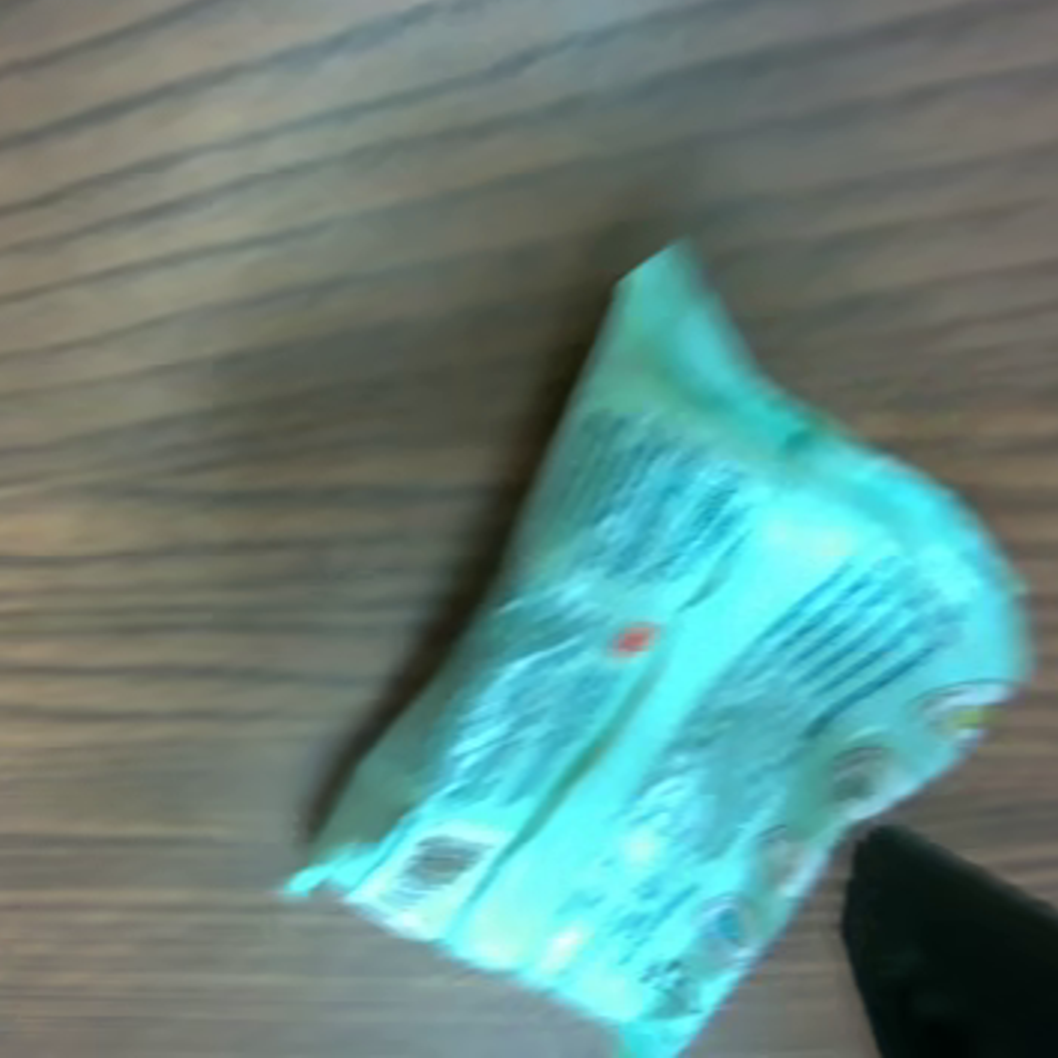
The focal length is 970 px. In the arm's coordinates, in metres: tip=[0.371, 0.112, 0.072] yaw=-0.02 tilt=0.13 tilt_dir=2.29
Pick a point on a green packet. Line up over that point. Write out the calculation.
Green packet: at (739, 656)
Where the gripper would land: (437, 571)
Gap right in the picture ≈ 0.044 m
Gap up in the picture ≈ 0.001 m
Picture right, in the arm's axes = (cos(yaw), sin(yaw)) = (cos(-0.02), sin(-0.02)) = (1.000, -0.020)
Picture up, in the arm's axes = (-sin(yaw), cos(yaw)) = (0.020, 1.000)
Move = gap right × picture right + gap up × picture up = 0.044 × (1.000, -0.020) + 0.001 × (0.020, 1.000) = (0.044, 0.000) m
New position = tip + move = (0.371, 0.112) + (0.044, 0.000) = (0.415, 0.112) m
Distance to move = √(0.044² + 0.000²) = 0.044 m
Lined up before the move (within 0.02 m)? 0.044 ≥ 0.02, so no
